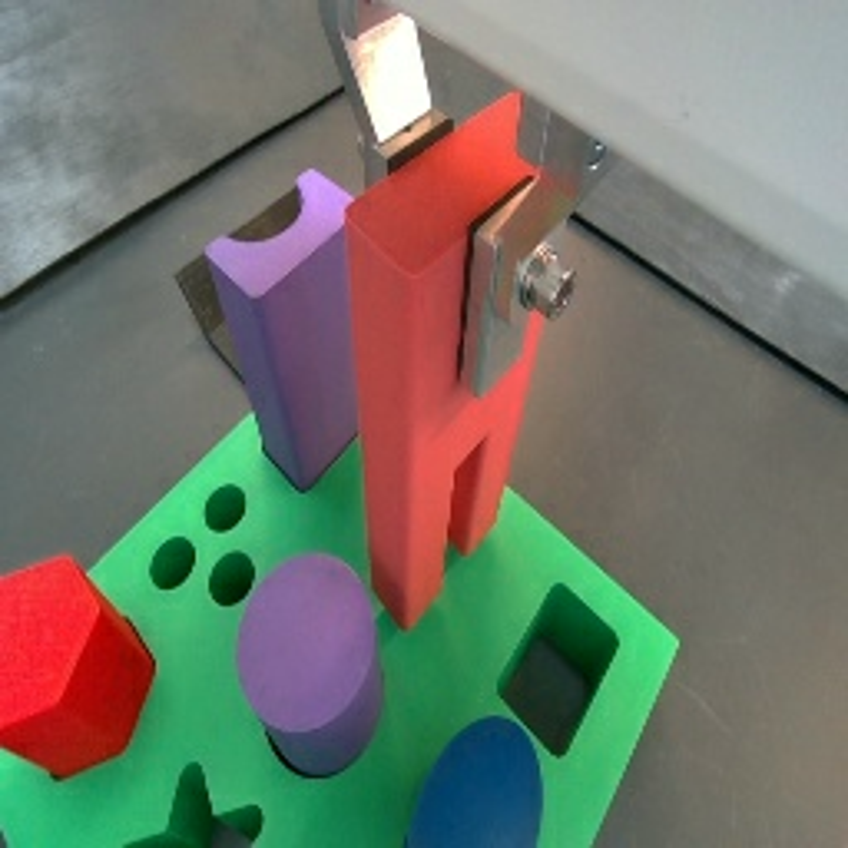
[request] How far should the jaws open to grab the purple cylinder at 309,670?
(1) 0.074 m
(2) 0.047 m
(3) 0.029 m
(4) 0.118 m
[reply] 2
[request] Estimate how far from the lens the purple cylinder at 309,670 is.
(1) 0.037 m
(2) 0.180 m
(3) 0.082 m
(4) 0.017 m
[reply] 2
